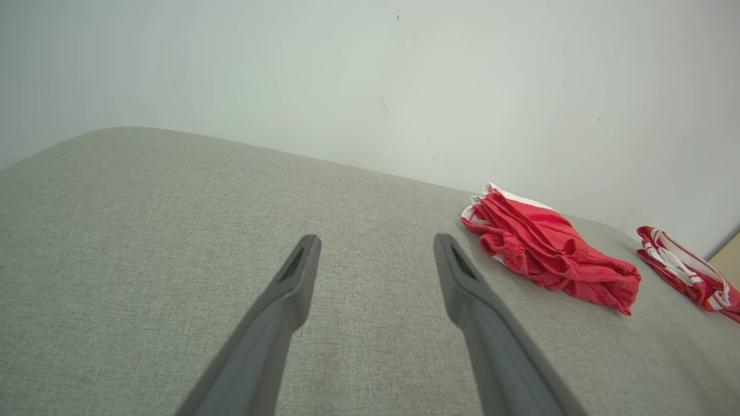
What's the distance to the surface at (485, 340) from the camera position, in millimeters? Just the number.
65

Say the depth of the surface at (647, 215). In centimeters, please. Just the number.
88.2

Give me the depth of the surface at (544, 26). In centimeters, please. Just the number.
58.1

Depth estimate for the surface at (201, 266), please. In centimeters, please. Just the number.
21.1

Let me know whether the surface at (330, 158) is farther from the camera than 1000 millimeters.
nope

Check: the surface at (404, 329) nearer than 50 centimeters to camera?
yep

